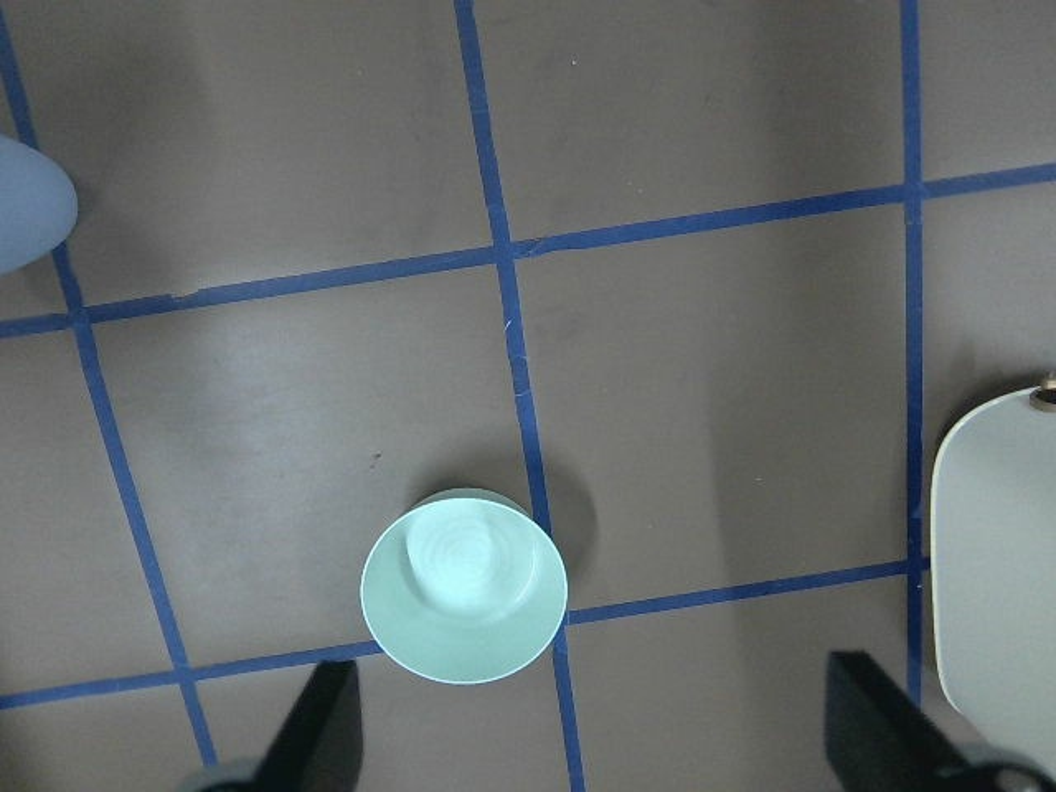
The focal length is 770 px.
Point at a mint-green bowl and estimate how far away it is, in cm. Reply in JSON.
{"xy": [464, 589], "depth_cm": 49.4}
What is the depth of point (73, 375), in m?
0.450
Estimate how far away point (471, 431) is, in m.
0.468
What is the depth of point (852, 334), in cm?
46.2
